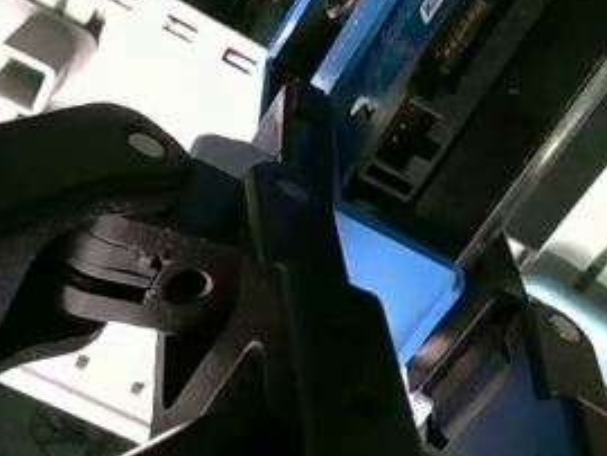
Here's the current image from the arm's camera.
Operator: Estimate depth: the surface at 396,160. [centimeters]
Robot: 13.6 cm
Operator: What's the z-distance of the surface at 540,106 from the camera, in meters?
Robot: 0.131 m
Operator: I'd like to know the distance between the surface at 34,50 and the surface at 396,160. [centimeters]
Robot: 34.9 cm
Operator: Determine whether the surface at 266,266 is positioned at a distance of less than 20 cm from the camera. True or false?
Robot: true
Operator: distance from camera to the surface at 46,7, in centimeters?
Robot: 46.7 cm
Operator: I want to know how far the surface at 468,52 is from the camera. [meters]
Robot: 0.129 m
